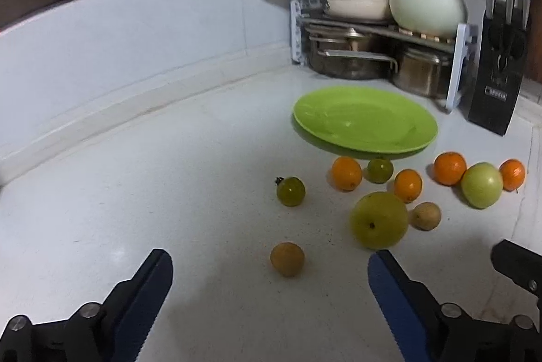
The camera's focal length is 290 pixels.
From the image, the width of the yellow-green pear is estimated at 5cm.
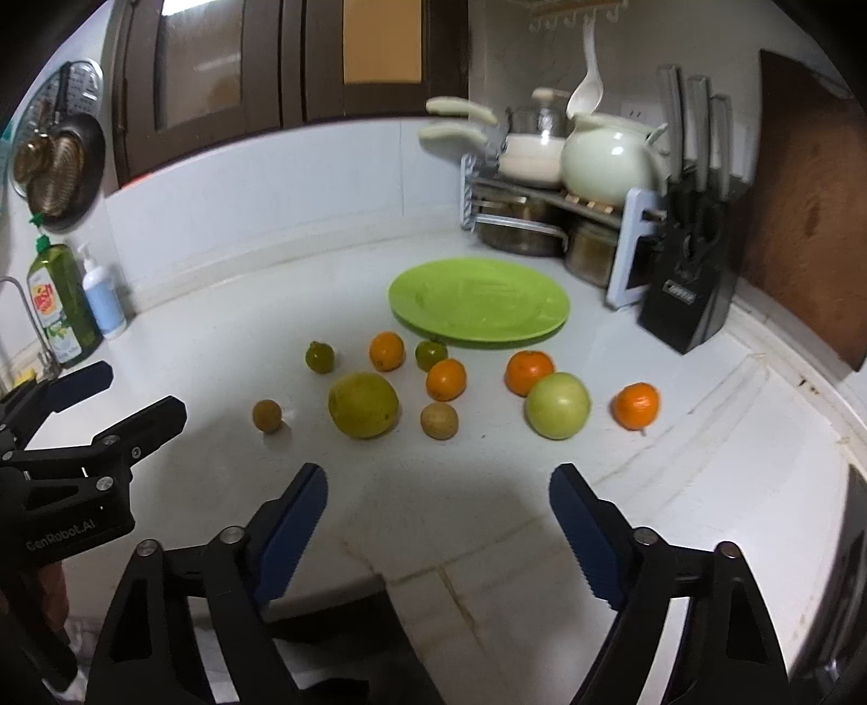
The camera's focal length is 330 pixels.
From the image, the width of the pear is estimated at 5cm.
